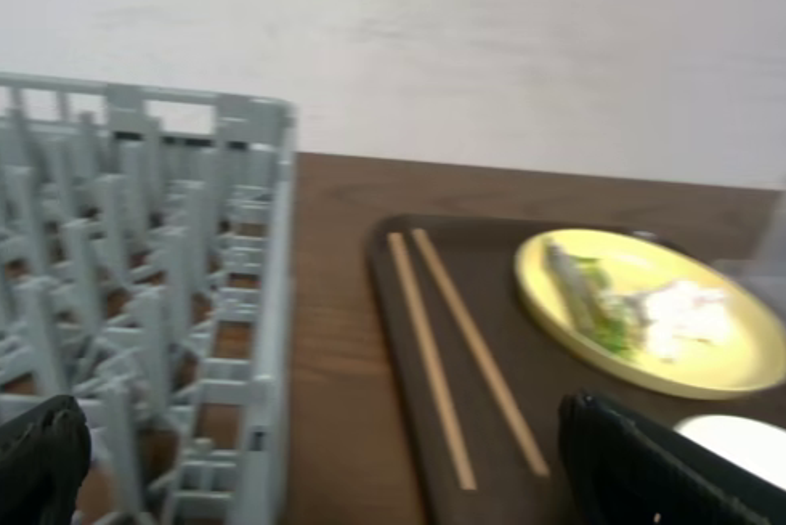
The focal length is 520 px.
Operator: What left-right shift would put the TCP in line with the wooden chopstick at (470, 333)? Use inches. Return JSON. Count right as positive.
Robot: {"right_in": 4}
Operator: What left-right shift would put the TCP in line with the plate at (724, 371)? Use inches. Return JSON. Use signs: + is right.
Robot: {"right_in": 11}
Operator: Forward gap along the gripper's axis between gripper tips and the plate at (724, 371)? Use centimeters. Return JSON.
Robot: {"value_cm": 21}
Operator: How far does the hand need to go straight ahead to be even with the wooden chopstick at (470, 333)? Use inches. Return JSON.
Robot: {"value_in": 9}
